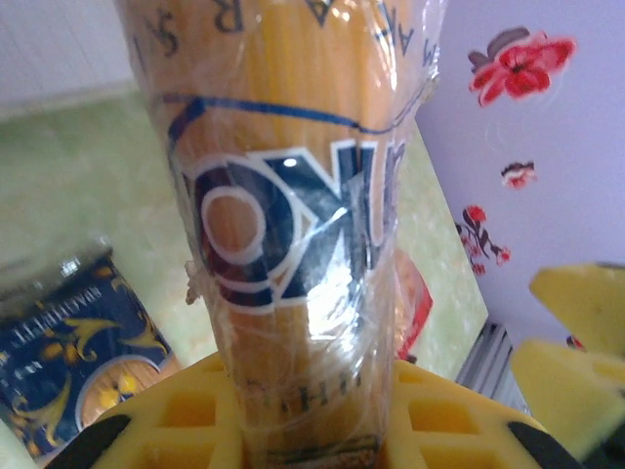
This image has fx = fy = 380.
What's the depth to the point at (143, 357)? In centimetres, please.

Around 20.9 cm.

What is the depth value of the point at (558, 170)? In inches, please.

Around 19.5 in.

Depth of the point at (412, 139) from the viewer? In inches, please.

Around 21.0 in.

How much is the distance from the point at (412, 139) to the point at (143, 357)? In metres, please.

Around 0.445 m.

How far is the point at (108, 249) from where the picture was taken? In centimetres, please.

Around 23.2 cm.

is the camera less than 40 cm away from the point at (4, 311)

Yes.

